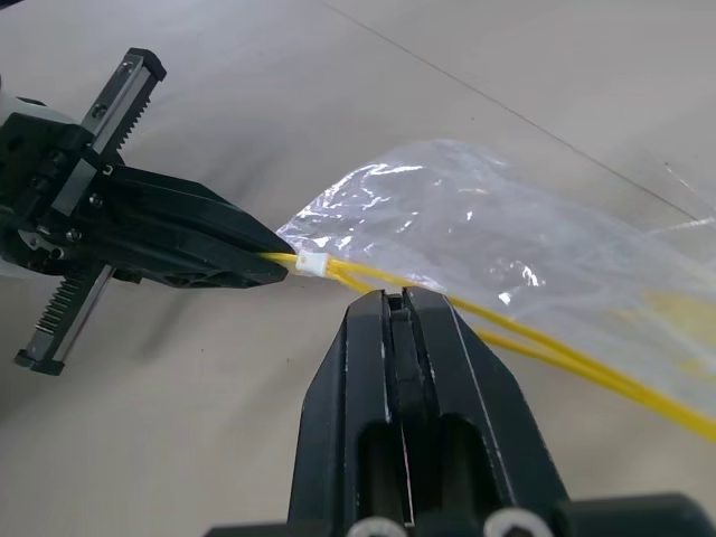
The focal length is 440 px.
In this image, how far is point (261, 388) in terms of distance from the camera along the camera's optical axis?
19.7 cm

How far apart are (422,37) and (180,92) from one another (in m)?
0.18

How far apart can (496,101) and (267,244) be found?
204 mm

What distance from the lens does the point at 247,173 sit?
268mm

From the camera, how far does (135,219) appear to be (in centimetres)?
14.9

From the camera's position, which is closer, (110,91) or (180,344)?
(110,91)

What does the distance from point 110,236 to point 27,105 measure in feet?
0.18

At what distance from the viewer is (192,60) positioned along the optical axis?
346 millimetres

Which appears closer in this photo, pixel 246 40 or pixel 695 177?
pixel 695 177

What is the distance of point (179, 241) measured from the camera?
0.14m

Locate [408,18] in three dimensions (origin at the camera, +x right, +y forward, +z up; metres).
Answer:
(0.042, 0.339, 0.192)

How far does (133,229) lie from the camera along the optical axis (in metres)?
0.15

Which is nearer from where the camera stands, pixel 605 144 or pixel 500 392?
pixel 500 392

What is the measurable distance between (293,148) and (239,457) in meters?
0.18

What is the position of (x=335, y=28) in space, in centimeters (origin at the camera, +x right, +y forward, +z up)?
(-1.5, 34.5, 18.7)

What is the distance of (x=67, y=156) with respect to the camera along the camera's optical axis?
0.14m

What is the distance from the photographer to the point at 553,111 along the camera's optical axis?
0.27 m

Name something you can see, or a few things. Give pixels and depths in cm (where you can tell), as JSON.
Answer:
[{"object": "bag", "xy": [502, 246]}, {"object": "small white slider", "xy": [311, 266], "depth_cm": 14.8}]
